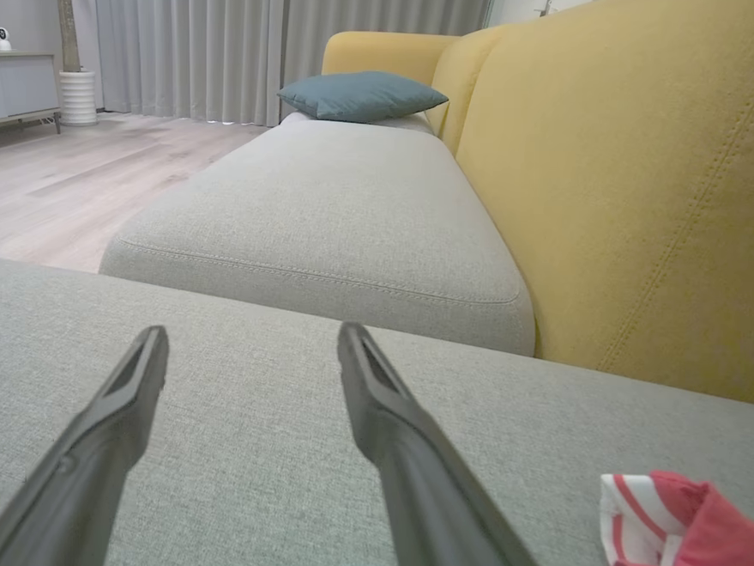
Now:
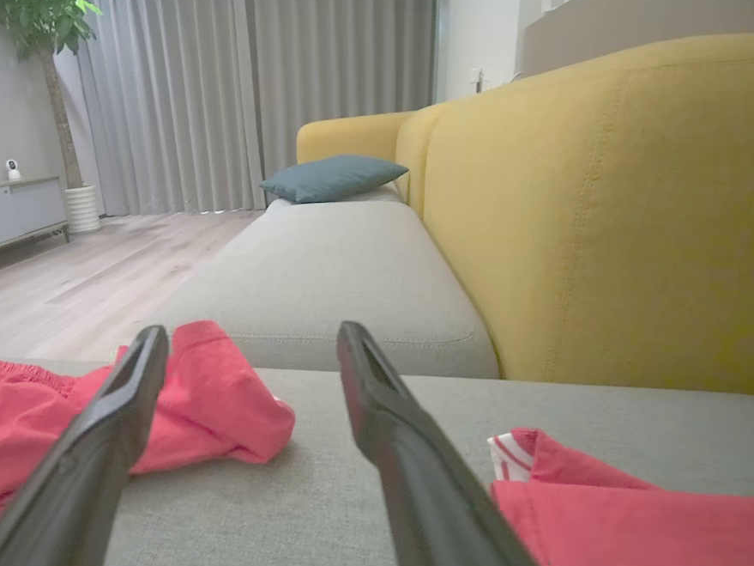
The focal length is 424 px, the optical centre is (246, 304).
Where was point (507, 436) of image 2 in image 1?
[641, 480]
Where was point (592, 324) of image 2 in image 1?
[686, 309]
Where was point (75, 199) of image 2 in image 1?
[70, 85]
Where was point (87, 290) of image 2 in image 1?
[72, 188]
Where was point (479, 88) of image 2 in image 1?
[545, 14]
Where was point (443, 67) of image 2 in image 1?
out of view
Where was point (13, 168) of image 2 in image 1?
[3, 38]
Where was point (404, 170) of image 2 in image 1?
[443, 99]
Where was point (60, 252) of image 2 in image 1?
[48, 142]
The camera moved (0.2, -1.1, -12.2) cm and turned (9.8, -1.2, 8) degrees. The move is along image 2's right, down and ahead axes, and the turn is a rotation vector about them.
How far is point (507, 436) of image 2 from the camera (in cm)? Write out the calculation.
Same point in image 1: (641, 480)
Lens distortion: too large to triangulate
Estimated depth ≈ 26.5 cm
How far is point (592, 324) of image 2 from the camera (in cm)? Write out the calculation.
Same point in image 1: (686, 309)
Lens distortion: too large to triangulate
Estimated depth ≈ 46.1 cm
